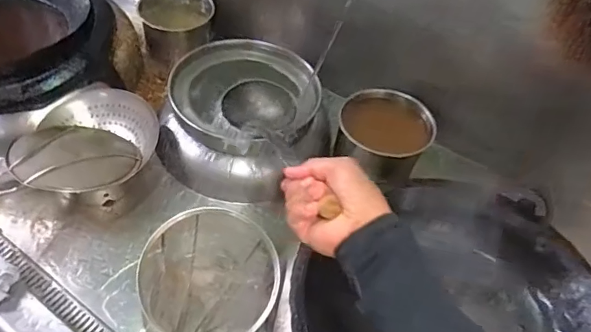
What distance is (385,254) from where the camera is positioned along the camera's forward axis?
17.51 inches

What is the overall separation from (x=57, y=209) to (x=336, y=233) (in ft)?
2.21

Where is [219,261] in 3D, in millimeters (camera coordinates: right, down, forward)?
(-136, 169, 818)

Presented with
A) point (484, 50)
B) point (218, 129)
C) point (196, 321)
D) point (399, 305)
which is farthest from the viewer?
point (484, 50)

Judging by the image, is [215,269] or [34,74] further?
[34,74]

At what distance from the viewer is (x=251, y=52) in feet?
3.32

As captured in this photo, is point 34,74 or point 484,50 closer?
point 34,74

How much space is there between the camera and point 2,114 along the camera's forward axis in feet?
3.08

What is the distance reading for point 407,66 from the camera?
108.3 centimetres

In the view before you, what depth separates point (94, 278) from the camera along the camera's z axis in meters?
0.82

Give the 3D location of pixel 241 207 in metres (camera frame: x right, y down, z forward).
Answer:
(-0.114, 0.087, 0.970)

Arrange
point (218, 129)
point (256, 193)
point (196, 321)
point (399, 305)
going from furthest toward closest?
1. point (256, 193)
2. point (218, 129)
3. point (196, 321)
4. point (399, 305)

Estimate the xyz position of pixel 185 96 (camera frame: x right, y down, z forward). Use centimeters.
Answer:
(-23.2, -14.4, 97.4)

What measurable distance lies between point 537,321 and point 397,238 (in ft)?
1.43

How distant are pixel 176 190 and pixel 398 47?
56.3 centimetres

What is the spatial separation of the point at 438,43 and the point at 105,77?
71.5cm

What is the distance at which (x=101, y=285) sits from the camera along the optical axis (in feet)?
2.66

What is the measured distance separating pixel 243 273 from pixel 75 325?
304 mm

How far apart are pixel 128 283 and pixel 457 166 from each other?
2.272 feet

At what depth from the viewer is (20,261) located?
80.8cm

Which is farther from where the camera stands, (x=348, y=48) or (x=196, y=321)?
(x=348, y=48)

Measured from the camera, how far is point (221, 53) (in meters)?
1.00

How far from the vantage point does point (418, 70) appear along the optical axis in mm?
1084
